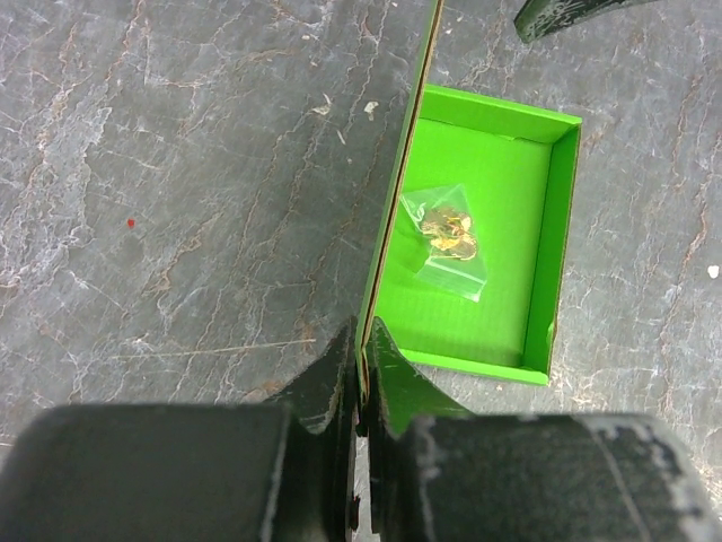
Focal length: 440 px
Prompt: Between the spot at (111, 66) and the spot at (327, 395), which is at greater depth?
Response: The spot at (111, 66).

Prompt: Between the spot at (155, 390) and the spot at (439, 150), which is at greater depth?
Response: The spot at (439, 150).

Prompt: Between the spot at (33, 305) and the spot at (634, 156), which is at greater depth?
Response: The spot at (634, 156).

